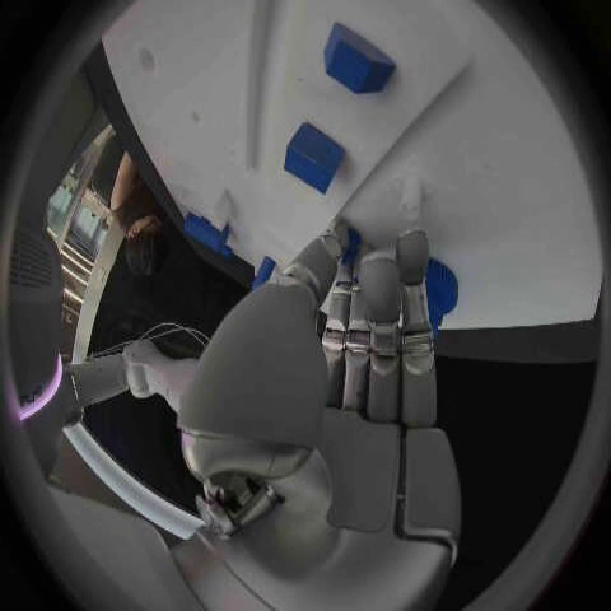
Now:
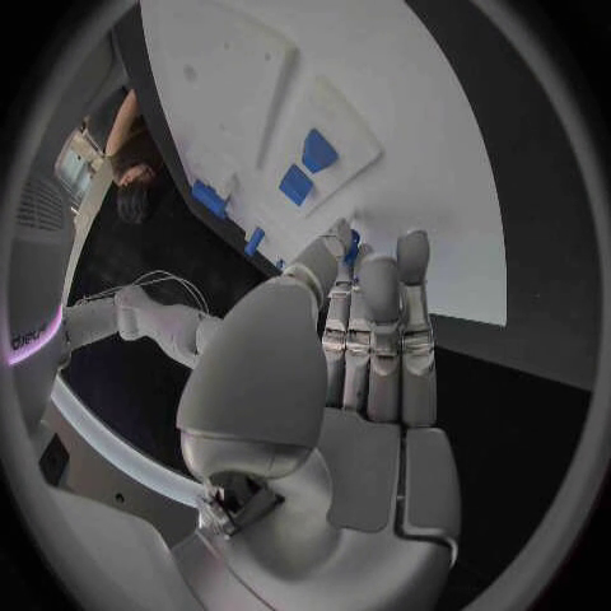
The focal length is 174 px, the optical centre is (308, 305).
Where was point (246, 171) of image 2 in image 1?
[239, 179]
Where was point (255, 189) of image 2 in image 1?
[254, 203]
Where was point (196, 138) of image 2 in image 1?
[175, 155]
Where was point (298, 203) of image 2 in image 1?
[322, 187]
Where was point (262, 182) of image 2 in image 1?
[262, 188]
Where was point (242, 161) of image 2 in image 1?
[230, 162]
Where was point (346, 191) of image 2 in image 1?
[399, 154]
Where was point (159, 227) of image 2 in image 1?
[172, 277]
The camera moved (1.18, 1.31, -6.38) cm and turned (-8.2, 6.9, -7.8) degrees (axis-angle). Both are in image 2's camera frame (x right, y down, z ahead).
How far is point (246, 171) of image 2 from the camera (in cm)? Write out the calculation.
Match in image 1: (239, 179)
Lens distortion: too large to triangulate
Depth by eye ≈ 16.6 cm
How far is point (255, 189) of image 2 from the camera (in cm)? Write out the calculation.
Match in image 1: (254, 203)
Lens distortion: too large to triangulate
Depth by eye ≈ 19.0 cm
